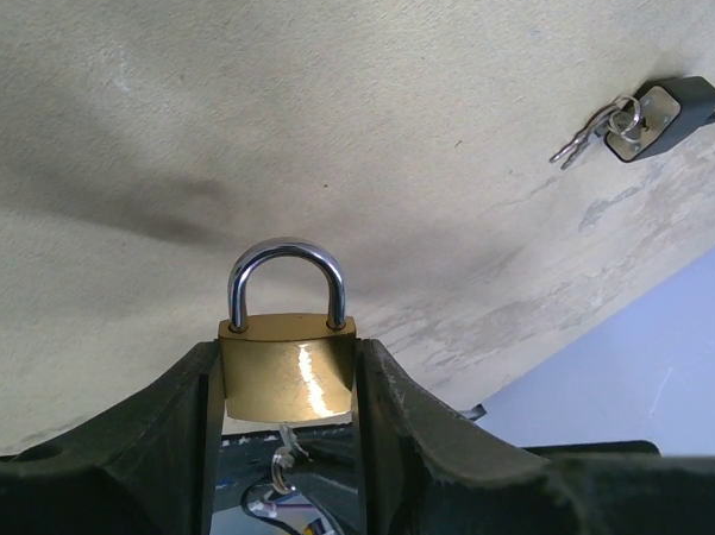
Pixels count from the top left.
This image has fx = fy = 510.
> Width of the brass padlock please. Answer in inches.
1.5
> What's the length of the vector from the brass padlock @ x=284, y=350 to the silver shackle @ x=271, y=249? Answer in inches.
1.1
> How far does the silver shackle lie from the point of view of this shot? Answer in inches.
4.9
